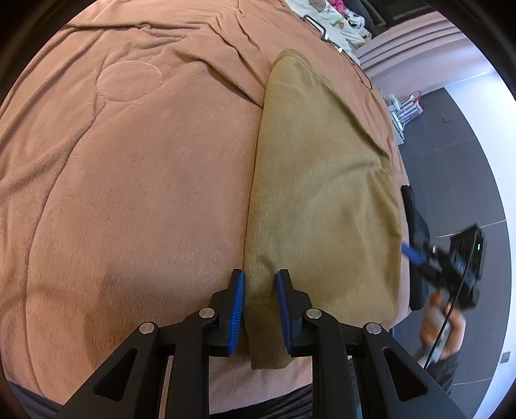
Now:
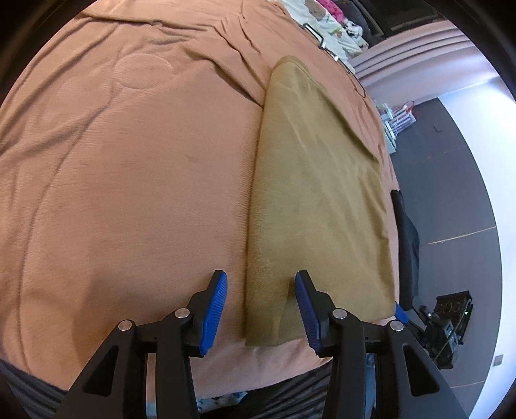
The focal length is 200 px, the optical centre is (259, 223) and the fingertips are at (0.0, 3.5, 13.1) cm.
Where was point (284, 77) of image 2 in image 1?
[285, 73]
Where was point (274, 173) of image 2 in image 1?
[274, 177]
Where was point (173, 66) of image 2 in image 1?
[162, 72]
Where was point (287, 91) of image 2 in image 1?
[288, 88]
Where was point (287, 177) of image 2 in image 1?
[288, 179]
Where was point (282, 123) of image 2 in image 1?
[283, 123]
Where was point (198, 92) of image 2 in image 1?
[189, 98]
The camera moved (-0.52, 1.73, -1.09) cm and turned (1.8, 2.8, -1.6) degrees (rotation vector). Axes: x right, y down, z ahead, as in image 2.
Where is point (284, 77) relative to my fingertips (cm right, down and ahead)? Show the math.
Same point in image 1: (285, 73)
Lens distortion: too large to triangulate
Estimated depth ≈ 19.5 cm
Right of the camera ≈ 3.2 cm
Down from the camera ≈ -17.9 cm
From the fingertips = (right, down, depth) - fingertips = (3.2, -17.9, 19.5) - (0.0, 3.5, 13.1) = (3.2, -21.4, 6.4) cm
Would closing now pinch that exact spot? no
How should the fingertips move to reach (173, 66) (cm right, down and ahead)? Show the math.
Same point in image 1: (162, 72)
Lens distortion: large, but it mostly cancels out here
With the camera's turn undone = (162, 72) rotated by (-1.8, -2.8, 1.6) degrees = (156, 75)
Parallax in x = 156 - 173 = -17 px
Pixels from centre = 156 - 259 = -103 px
Depth = (focal length * move right - pixels from centre * move ahead) / parallax = (200 * (-0.52) - (-103) * (-1.09)) / (-17) = (-104 - 112.27) / (-17) = -216.27 / (-17) = 12.7 cm
Right of the camera ≈ -7.8 cm
Down from the camera ≈ -14.3 cm
From the fingertips = (right, down, depth) - fingertips = (-7.8, -14.3, 12.7) - (0.0, 3.5, 13.1) = (-7.8, -17.8, -0.4) cm
Would closing now pinch that exact spot? no
